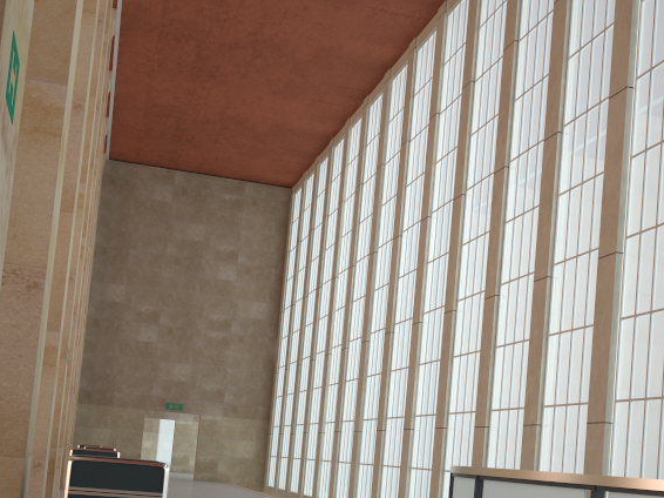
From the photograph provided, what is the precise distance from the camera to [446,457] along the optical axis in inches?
1169

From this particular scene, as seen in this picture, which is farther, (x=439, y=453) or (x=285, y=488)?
(x=285, y=488)

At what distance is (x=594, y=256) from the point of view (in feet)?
73.4

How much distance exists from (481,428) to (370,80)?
2053cm

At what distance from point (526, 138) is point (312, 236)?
27.4 m

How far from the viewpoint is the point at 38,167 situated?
11.8 metres

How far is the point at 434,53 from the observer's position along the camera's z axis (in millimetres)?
36299

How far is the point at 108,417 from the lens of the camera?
2254 inches

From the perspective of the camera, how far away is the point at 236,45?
137ft

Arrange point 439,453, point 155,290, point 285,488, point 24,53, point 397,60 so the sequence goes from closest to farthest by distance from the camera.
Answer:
1. point 24,53
2. point 439,453
3. point 397,60
4. point 285,488
5. point 155,290

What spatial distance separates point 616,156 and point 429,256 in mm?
12769

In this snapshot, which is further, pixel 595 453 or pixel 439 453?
pixel 439 453

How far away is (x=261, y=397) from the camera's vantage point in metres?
59.3

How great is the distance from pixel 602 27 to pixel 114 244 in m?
39.9

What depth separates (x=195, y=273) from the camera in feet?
196

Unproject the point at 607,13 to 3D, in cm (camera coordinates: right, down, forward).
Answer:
(616, -522, 2364)

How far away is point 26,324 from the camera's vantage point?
11489 millimetres

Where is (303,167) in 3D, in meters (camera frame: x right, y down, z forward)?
(-1.51, -4.33, 57.29)

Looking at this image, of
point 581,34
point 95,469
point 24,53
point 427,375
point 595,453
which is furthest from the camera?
point 427,375

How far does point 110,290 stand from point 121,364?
4.13 meters

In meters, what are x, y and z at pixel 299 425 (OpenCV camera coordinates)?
(-1.63, 8.77, 51.29)

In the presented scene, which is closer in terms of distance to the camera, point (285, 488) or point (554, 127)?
point (554, 127)

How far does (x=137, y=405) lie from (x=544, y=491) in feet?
167
